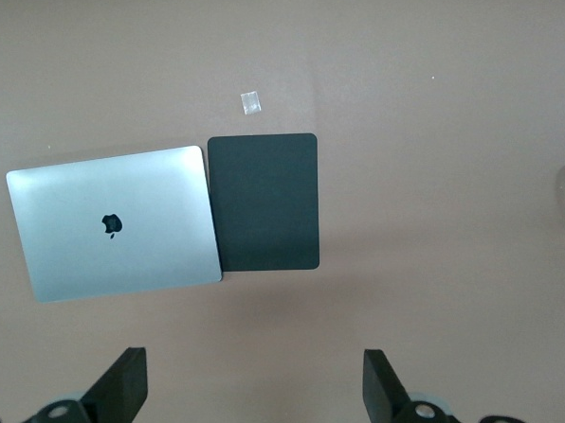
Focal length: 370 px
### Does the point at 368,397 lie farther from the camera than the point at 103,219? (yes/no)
No.

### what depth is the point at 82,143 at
The camera is 549 mm from the point at 82,143.

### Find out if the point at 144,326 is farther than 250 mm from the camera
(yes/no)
Yes.

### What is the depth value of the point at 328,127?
Estimated at 541 mm.

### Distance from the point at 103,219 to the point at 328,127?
Approximately 364 mm.

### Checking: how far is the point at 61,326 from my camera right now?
Around 591 mm.

